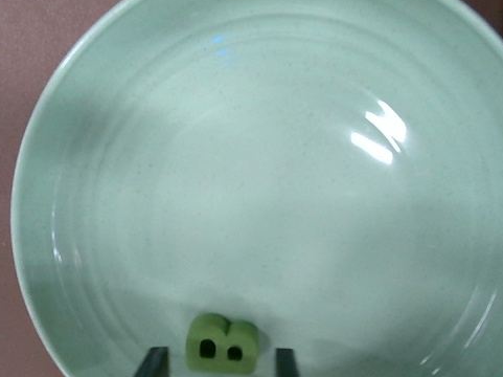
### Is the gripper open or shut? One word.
Open

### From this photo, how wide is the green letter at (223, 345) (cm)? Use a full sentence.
The green letter at (223, 345) measures 3.1 centimetres across.

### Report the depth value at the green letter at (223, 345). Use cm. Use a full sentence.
The green letter at (223, 345) lies at roughly 17.1 centimetres from the camera.

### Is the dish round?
Yes, the dish is round.

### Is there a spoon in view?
No, there isn't.

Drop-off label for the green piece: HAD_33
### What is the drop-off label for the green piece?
The drop-off label for the green piece is HAD_33.

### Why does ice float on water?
Ice floats because it is less dense than liquid water.

